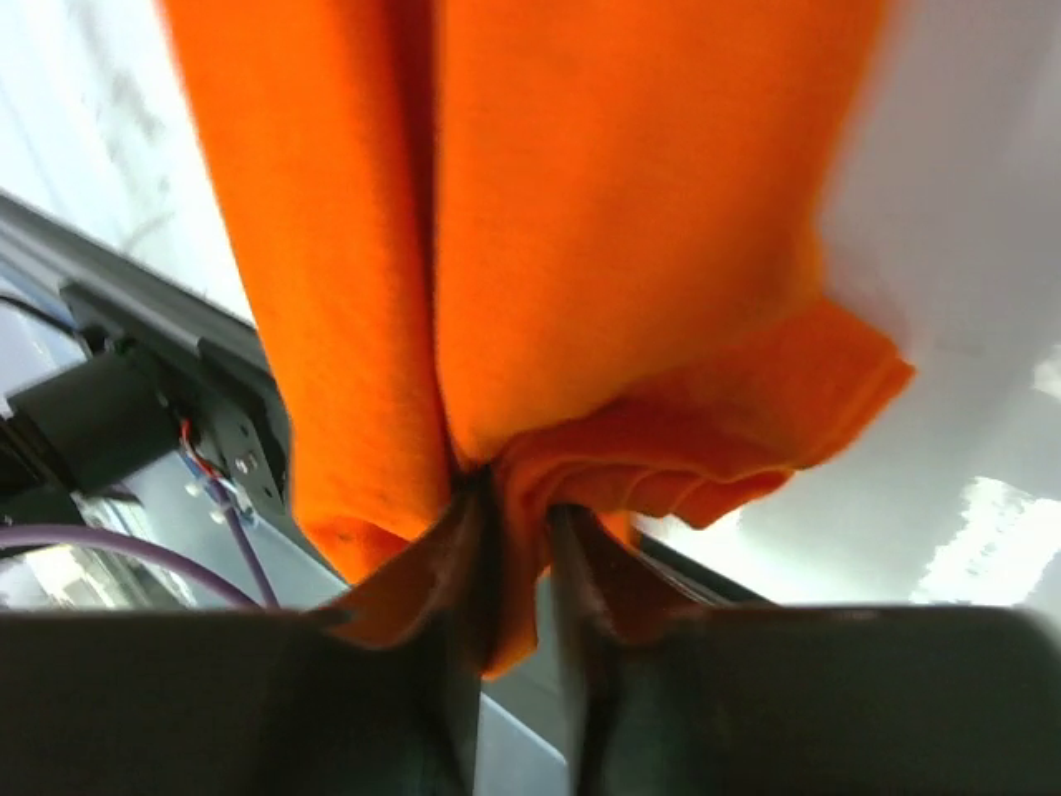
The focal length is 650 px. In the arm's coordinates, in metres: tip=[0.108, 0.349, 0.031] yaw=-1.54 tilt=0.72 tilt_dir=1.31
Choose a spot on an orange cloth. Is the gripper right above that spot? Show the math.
Orange cloth: pixel (521, 232)
Going straight down, the gripper lands at: (576, 439)
Offset right in the picture ~ 0.004 m
Offset up in the picture ~ 0.065 m
Picture right, in the arm's axes = (cos(yaw), sin(yaw)) = (cos(-1.54), sin(-1.54)) = (0.031, -1.000)
Picture up, in the arm's axes = (-sin(yaw), cos(yaw)) = (1.000, 0.031)
Move = offset right * picture right + offset up * picture up = 0.004 * (0.031, -1.000) + 0.065 * (1.000, 0.031) = (0.065, -0.002) m
New position = tip + move = (0.108, 0.349) + (0.065, -0.002) = (0.173, 0.347) m
Length of the move = sqrt(0.065**2 + (-0.002)**2) = 0.065 m
Lined up (within 0.02 m)? 0.065 >= 0.02, so no
